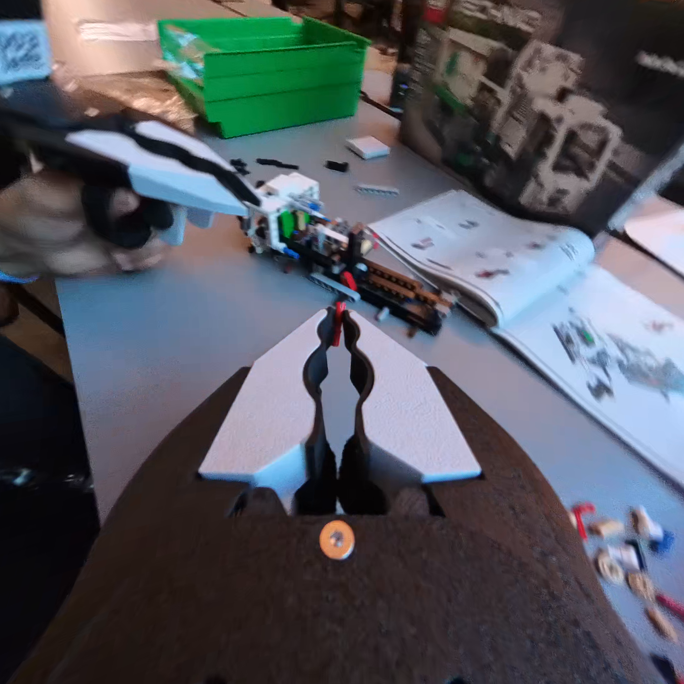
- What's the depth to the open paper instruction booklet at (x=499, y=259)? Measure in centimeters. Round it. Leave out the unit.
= 29
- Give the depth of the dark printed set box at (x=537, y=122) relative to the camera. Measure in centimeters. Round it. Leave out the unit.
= 32
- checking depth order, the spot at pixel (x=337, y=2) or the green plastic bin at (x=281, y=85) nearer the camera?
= green plastic bin at (x=281, y=85)
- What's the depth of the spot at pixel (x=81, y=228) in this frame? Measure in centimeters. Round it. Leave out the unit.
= 21
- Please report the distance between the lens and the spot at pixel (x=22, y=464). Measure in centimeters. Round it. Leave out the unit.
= 18
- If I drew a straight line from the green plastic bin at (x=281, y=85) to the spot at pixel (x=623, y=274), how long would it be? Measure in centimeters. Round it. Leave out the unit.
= 54
